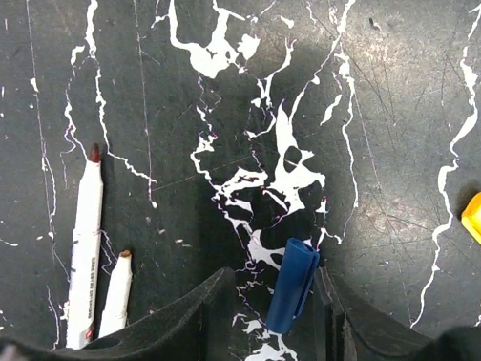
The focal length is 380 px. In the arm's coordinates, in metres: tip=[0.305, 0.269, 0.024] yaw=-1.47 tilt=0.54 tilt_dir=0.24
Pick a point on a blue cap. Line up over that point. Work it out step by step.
Blue cap: at (300, 262)
Going straight down, the gripper lands at: (274, 268)
Gap right in the image ≈ 0.011 m
Gap up in the image ≈ 0.006 m
Image right, in the arm's axes = (cos(yaw), sin(yaw)) = (cos(-1.47), sin(-1.47)) = (0.101, -0.995)
Image up, in the arm's axes = (-sin(yaw), cos(yaw)) = (0.995, 0.101)
Move = gap right × image right + gap up × image up = 0.011 × (0.101, -0.995) + 0.006 × (0.995, 0.101) = (0.007, -0.010) m
Target = tip + move = (0.305, 0.269) + (0.007, -0.010) = (0.312, 0.259) m
Length of the move = √(0.007² + (-0.010)²) = 0.012 m
Lined up before the move (within 0.02 m)? 0.012 < 0.02, so yes
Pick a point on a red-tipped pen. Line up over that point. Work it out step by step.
Red-tipped pen: at (94, 155)
Going straight down, the gripper lands at: (274, 268)
Gap right in the image ≈ -0.066 m
Gap up in the image ≈ 0.046 m
Image right, in the arm's axes = (cos(yaw), sin(yaw)) = (cos(-1.47), sin(-1.47)) = (0.101, -0.995)
Image up, in the arm's axes = (-sin(yaw), cos(yaw)) = (0.995, 0.101)
Move = gap right × image right + gap up × image up = -0.066 × (0.101, -0.995) + 0.046 × (0.995, 0.101) = (0.039, 0.070) m
Target = tip + move = (0.305, 0.269) + (0.039, 0.070) = (0.344, 0.339) m
Length of the move = √(0.039² + 0.070²) = 0.080 m
Lined up before the move (within 0.02 m)? 0.080 ≥ 0.02, so no
